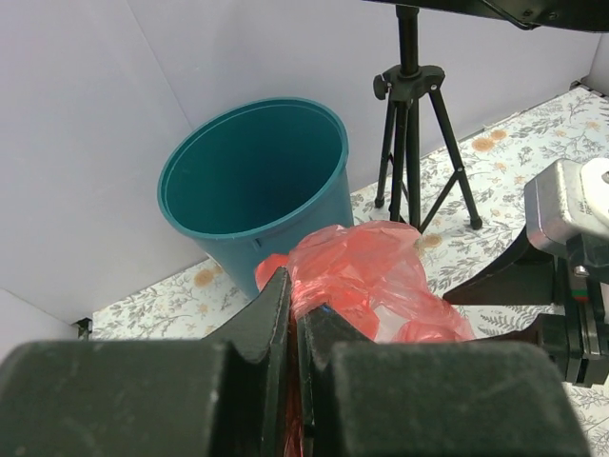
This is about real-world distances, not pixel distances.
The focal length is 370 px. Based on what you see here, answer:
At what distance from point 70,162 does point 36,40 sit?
16.1cm

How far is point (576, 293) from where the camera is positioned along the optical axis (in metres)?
0.20

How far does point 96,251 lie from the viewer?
25.46 inches

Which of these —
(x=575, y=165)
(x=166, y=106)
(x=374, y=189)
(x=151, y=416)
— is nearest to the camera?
(x=151, y=416)

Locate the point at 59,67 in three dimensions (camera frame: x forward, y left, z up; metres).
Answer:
(0.452, 0.291, 0.202)

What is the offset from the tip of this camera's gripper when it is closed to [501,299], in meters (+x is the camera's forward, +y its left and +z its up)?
(0.140, -0.162, -0.035)

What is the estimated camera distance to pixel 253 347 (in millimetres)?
73

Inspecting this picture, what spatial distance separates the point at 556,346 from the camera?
0.19 m

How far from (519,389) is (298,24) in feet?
1.88

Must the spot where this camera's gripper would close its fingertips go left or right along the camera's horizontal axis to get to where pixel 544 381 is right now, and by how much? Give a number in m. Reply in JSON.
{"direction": "right", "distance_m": 0.022}

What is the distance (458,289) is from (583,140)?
0.59m

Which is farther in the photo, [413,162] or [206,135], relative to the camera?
[206,135]

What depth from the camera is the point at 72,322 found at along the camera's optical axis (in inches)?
29.17

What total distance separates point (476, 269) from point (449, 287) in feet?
0.17

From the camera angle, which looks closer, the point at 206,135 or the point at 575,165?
the point at 575,165

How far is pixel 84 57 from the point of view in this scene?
454 millimetres

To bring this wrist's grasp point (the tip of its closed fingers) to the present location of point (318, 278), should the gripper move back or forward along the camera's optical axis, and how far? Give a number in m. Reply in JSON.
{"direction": "back", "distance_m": 0.022}

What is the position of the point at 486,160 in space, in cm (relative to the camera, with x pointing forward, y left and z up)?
(71.3, -36.5, 13.8)

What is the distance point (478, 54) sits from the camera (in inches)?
25.80

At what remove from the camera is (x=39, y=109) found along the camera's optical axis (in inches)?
18.63

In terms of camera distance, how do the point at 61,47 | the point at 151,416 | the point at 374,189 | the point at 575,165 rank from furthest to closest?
1. the point at 374,189
2. the point at 61,47
3. the point at 575,165
4. the point at 151,416

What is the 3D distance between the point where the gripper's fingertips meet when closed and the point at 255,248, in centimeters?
26.4

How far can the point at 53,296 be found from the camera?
2.229ft

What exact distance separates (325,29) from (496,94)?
40.4cm

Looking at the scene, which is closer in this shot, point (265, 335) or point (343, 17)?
point (265, 335)

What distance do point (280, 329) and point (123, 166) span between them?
555mm

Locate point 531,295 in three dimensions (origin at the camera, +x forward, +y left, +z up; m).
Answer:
(0.274, -0.174, -0.047)
